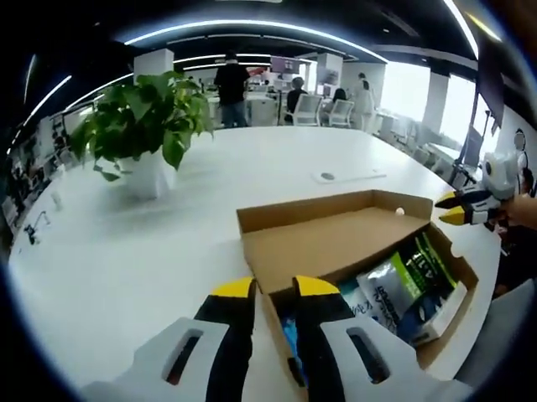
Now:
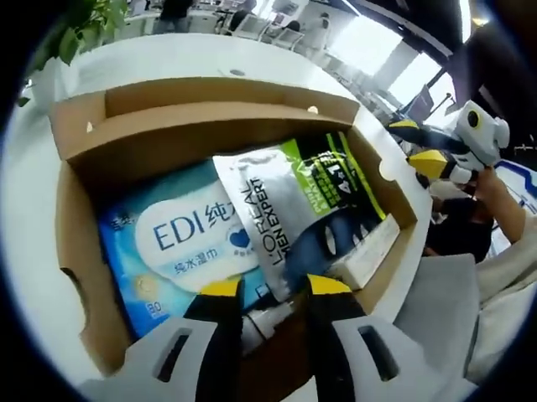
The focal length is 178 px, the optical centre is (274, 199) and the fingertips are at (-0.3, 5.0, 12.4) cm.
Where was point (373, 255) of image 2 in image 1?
[448, 313]
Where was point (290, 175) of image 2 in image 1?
[397, 277]
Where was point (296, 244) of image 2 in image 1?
[403, 319]
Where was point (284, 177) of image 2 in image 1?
[394, 280]
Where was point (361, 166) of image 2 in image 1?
[438, 252]
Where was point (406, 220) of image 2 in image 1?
[471, 282]
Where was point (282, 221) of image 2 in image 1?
[395, 307]
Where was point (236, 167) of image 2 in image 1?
[368, 280]
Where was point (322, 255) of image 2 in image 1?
[417, 322]
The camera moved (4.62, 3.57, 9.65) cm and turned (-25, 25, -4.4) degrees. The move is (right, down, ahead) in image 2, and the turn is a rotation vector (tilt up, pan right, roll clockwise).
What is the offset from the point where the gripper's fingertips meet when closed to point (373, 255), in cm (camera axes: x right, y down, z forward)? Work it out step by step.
Match in image 1: (448, 313)
Lens distortion: too large to triangulate
Depth by eye: about 13.9 cm
Right of the camera: about 9.1 cm
Down from the camera: about 5.1 cm
From the fingertips = (right, down, depth) - fingertips = (9.1, 5.1, 13.9) - (-0.3, 5.0, 12.4) = (9.4, 0.1, 1.5) cm
Between the fingers? no
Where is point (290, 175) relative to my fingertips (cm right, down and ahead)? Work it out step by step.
Match in image 1: (397, 277)
Lens distortion: too large to triangulate
Depth by eye: about 15.0 cm
Right of the camera = (x - centre x) * depth / focal length = (290 - 274) * 15.0 / 178 = 1.3 cm
Down from the camera = (y - centre y) * depth / focal length = (175 - 199) * 15.0 / 178 = -2.0 cm
From the fingertips = (right, down, depth) - fingertips = (1.3, -2.0, 15.0) - (-0.3, 5.0, 12.4) = (1.6, -7.0, 2.6) cm
Between the fingers? no
